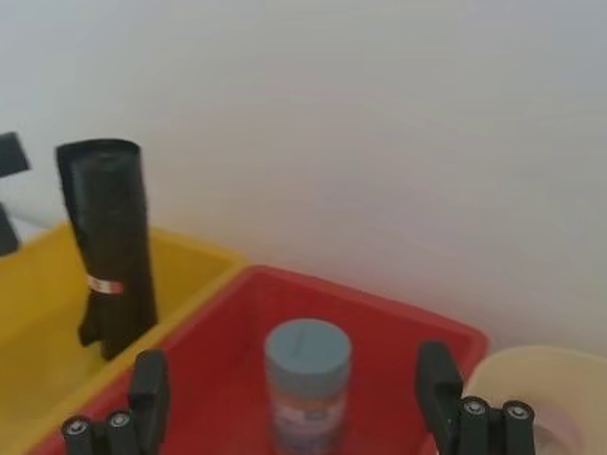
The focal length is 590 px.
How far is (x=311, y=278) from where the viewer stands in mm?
426

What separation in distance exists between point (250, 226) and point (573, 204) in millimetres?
238

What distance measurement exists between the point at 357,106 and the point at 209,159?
13.9 cm

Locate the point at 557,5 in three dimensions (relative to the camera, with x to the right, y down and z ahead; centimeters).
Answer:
(12.9, -11.3, 30.8)

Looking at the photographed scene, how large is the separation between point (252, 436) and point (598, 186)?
0.841 feet

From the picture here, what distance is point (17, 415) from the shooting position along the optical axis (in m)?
0.386

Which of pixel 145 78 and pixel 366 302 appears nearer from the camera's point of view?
pixel 366 302

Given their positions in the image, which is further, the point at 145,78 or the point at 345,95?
the point at 145,78

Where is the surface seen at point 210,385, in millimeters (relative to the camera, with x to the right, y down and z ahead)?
(-65, 111, 403)

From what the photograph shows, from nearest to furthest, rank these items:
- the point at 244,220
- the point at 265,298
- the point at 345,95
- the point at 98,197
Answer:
the point at 98,197 → the point at 345,95 → the point at 265,298 → the point at 244,220

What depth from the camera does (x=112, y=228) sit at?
37.3 cm

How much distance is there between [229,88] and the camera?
433mm

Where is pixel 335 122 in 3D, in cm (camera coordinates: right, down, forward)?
(2.1, -7.1, 40.1)

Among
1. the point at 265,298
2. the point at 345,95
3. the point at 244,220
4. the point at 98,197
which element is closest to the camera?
the point at 98,197

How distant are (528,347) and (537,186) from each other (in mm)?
95

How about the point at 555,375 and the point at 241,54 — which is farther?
the point at 241,54

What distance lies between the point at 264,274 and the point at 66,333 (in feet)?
0.577

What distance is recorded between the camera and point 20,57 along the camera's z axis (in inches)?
21.00

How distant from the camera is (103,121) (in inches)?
20.06

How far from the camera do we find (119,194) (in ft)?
1.196

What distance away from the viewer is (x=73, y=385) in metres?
0.414

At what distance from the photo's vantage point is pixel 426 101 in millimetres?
364

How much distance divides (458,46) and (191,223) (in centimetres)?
26.8
